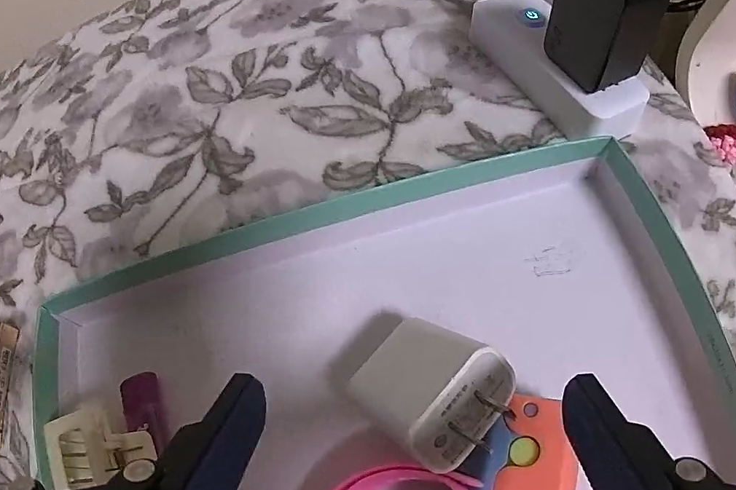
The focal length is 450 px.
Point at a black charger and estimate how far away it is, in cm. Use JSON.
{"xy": [606, 23], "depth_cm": 16.2}
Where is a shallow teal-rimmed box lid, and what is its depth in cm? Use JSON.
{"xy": [662, 230], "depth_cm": 17.2}
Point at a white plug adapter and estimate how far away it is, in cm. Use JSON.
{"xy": [435, 402], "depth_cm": 12.6}
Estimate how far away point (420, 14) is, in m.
0.275
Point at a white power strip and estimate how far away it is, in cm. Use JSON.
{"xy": [559, 67], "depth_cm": 21.0}
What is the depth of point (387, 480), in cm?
14.1
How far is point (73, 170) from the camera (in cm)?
23.3
